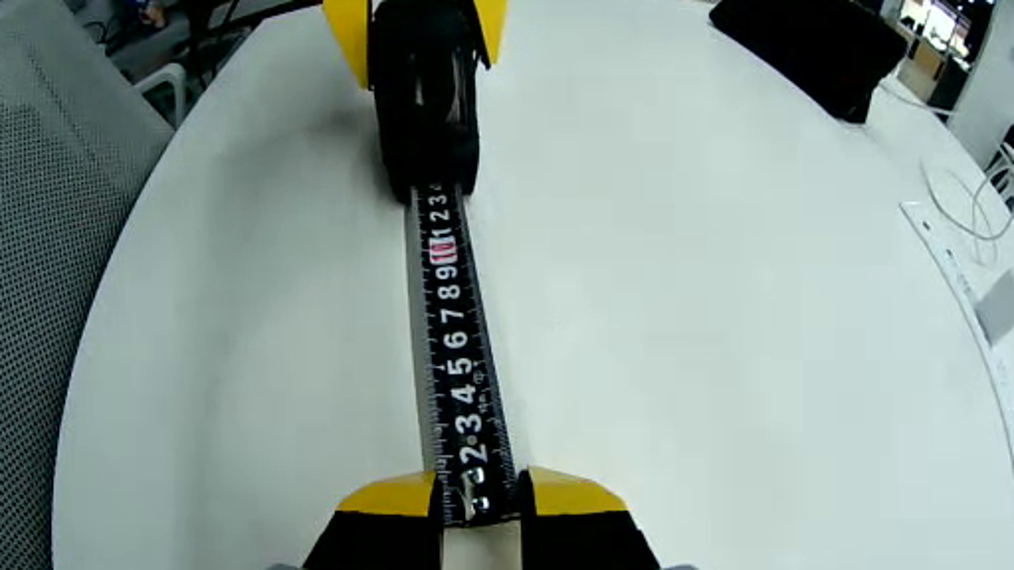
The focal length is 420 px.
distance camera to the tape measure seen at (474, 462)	12 centimeters
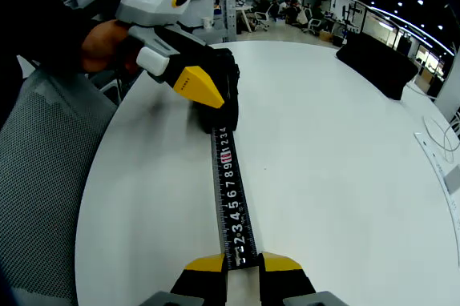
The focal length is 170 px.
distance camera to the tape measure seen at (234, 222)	13 centimeters
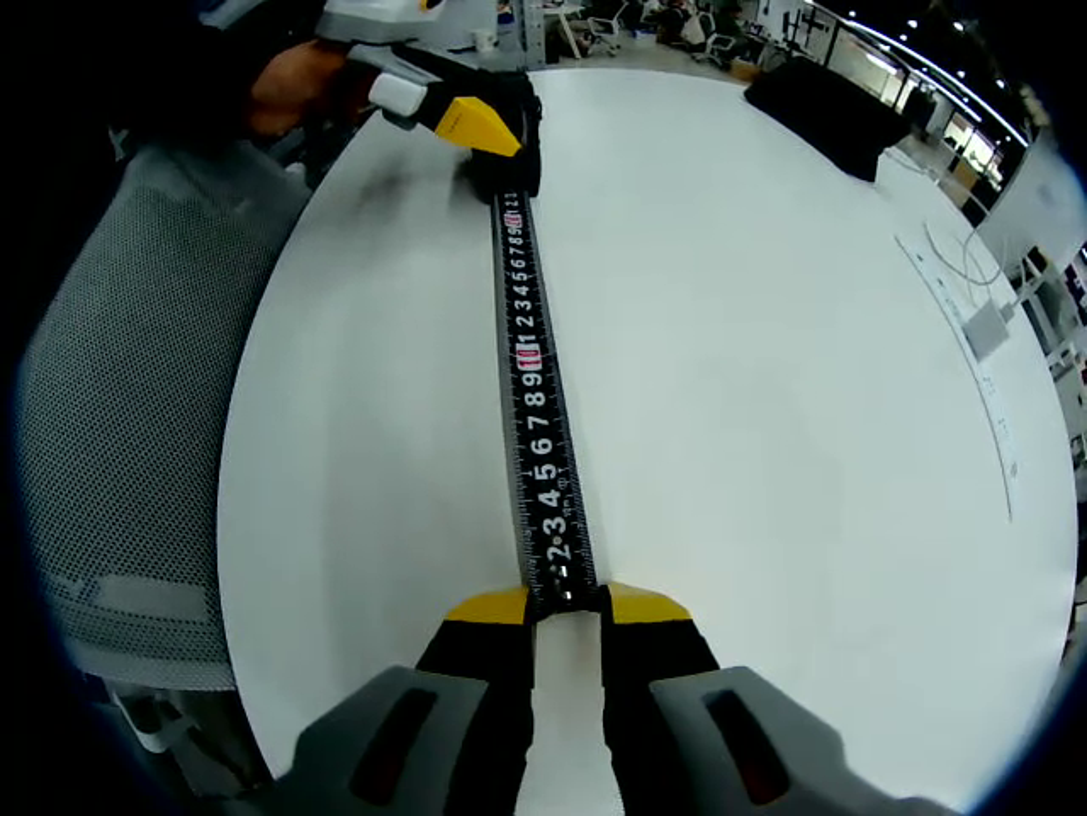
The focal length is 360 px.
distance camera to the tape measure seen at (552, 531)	12 centimeters
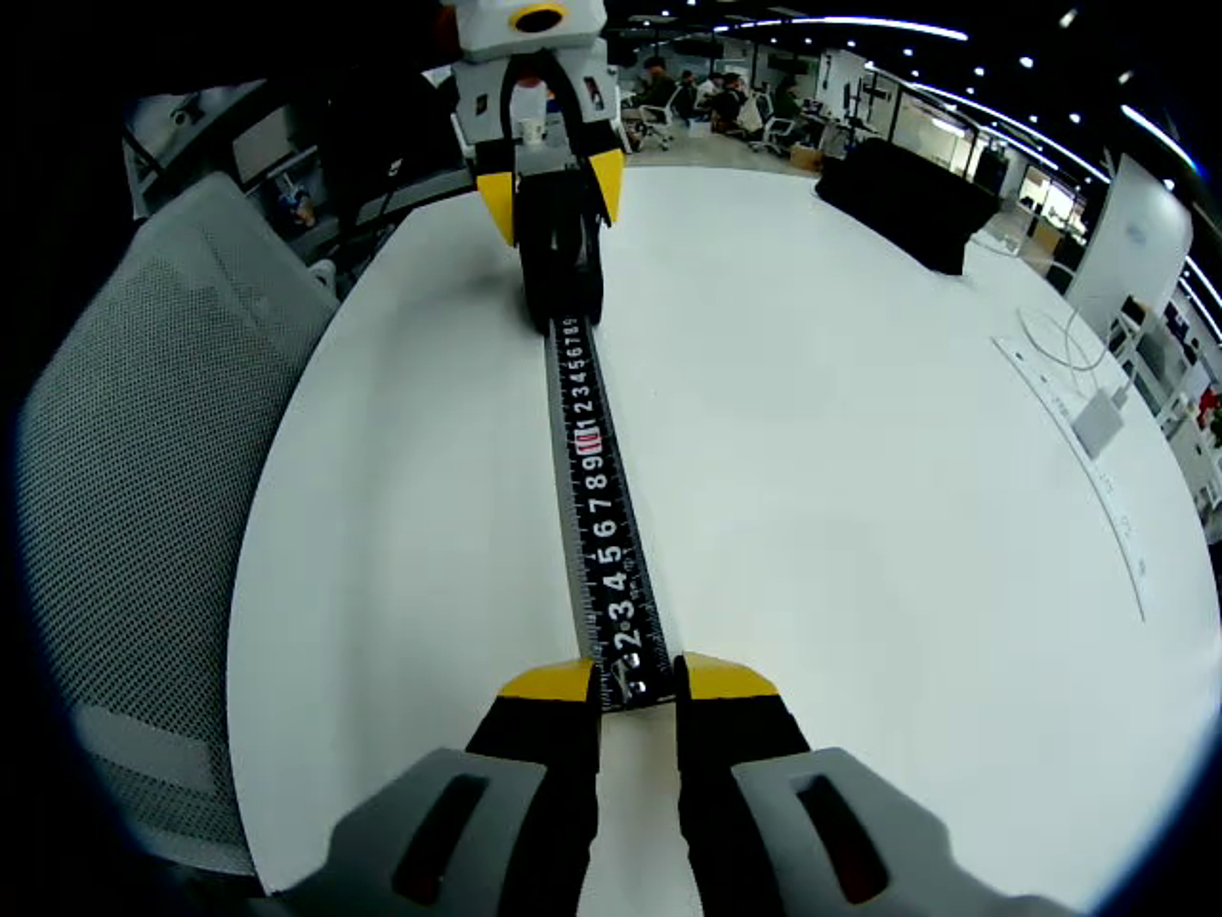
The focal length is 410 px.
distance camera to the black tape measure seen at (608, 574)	14 centimeters
